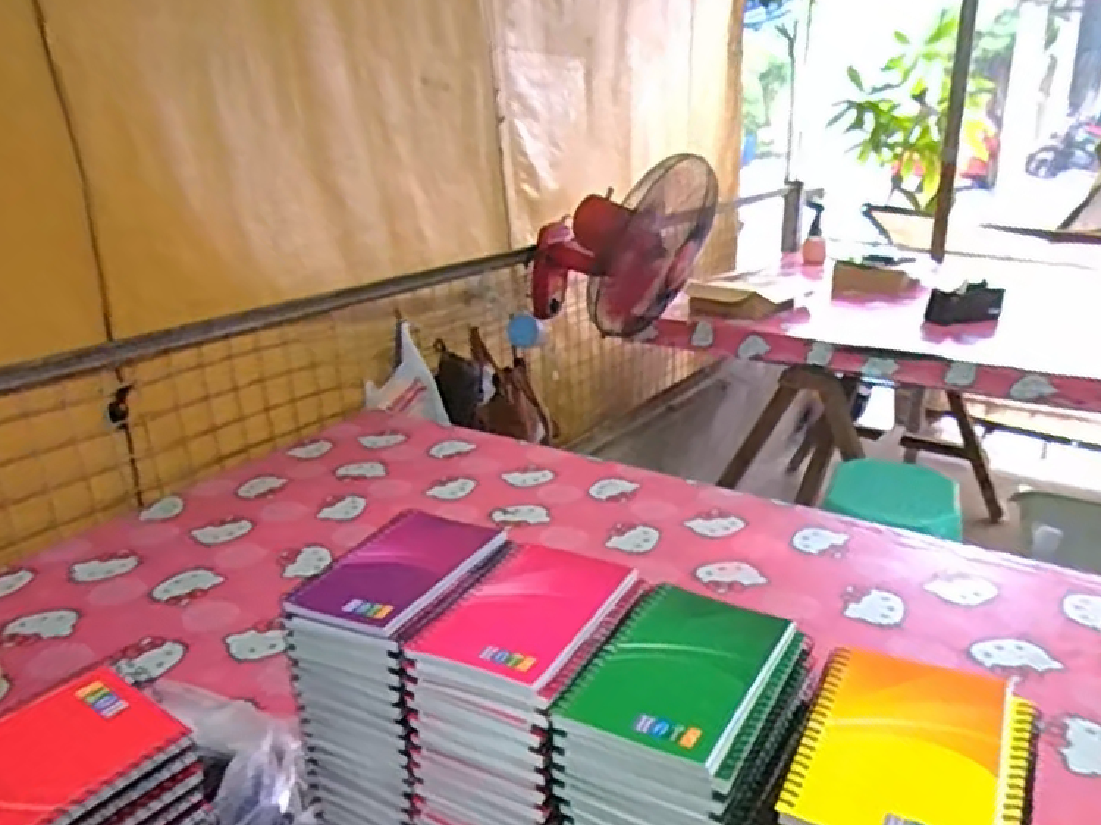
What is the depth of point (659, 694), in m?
0.438
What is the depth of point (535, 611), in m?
0.492
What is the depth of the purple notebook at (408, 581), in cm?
54.6
